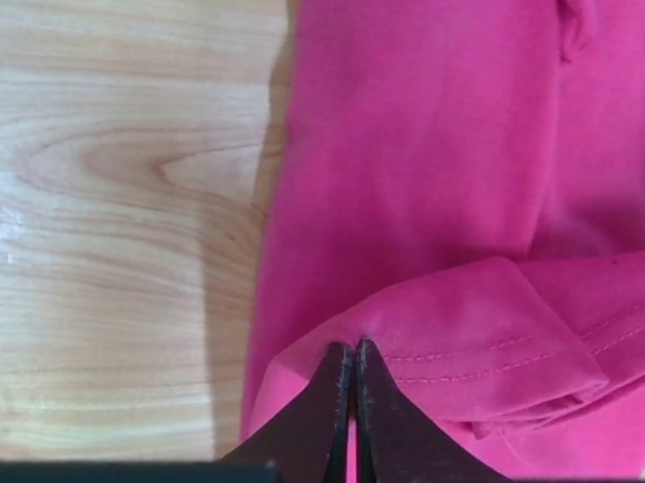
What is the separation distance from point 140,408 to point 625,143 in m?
0.207

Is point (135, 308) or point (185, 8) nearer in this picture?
point (185, 8)

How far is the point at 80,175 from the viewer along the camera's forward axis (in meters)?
0.179

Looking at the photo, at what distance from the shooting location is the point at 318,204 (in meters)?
0.190

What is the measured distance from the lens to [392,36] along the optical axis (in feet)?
0.599

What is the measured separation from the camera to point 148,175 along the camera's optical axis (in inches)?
7.25

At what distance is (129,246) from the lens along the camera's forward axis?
0.189 meters

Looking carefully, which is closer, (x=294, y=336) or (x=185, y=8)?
(x=185, y=8)

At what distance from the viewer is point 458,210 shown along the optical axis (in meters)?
0.206

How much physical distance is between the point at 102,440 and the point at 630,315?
0.186 metres

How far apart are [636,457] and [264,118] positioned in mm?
214

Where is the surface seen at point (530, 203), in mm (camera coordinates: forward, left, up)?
(212, -75, 14)

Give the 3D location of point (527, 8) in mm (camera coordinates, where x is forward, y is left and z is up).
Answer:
(195, -67, 76)

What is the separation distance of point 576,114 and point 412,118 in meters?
0.071

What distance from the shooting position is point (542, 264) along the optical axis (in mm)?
201

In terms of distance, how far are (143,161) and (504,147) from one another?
118mm

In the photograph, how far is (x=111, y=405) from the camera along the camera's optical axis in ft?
0.665

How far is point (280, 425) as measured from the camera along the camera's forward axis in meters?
0.090

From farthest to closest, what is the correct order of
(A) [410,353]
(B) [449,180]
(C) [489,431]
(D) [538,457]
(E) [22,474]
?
(D) [538,457] > (B) [449,180] > (C) [489,431] > (A) [410,353] > (E) [22,474]

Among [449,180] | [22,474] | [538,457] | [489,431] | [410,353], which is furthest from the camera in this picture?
[538,457]

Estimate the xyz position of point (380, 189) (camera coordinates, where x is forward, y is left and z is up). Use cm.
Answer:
(19.4, -1.9, 1.7)

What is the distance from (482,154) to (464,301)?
5.9 cm

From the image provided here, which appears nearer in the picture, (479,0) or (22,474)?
(22,474)
